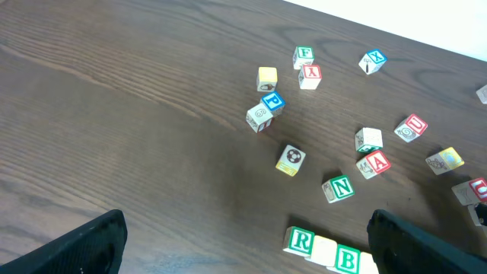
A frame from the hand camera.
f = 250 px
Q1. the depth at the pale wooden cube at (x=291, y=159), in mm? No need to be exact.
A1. 354

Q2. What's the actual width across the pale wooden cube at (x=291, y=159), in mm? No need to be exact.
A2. 30

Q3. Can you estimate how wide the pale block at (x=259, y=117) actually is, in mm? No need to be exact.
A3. 38

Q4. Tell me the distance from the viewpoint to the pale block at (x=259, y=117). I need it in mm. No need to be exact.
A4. 380

